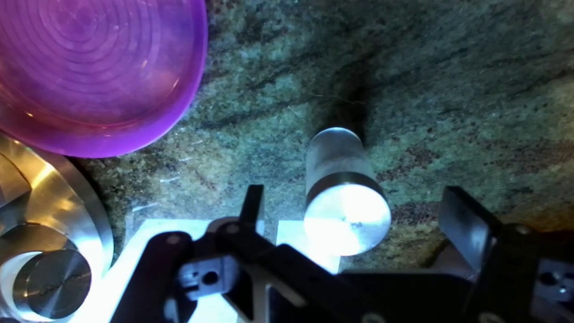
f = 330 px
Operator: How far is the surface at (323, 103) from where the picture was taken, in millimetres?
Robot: 235 mm, roughly.
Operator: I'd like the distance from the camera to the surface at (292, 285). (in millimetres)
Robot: The surface at (292, 285) sits about 82 mm away.
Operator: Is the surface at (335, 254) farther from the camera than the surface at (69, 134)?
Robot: no
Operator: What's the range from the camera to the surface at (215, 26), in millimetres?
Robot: 217 mm or so.
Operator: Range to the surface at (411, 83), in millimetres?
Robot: Maybe 226 mm.
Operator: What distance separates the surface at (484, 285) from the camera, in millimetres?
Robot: 80 mm from the camera.
